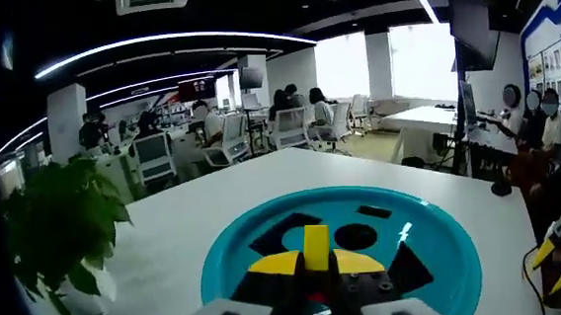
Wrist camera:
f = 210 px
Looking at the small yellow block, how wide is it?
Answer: 0.6 inches or so.
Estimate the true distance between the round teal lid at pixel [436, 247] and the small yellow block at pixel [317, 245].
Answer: Best guess: 3.5 inches.
